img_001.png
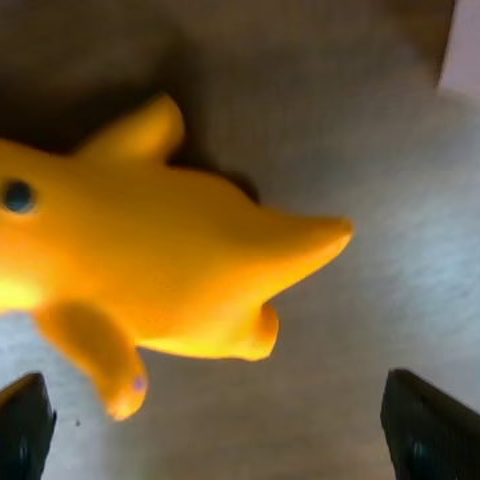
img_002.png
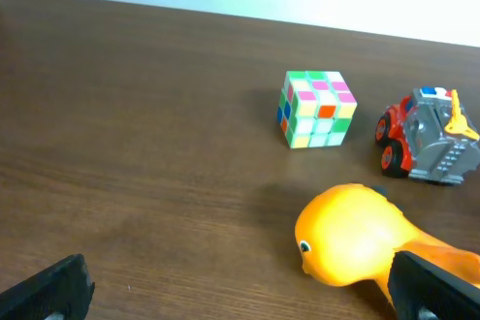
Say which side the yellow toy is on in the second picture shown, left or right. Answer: Right
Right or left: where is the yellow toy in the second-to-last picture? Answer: Left
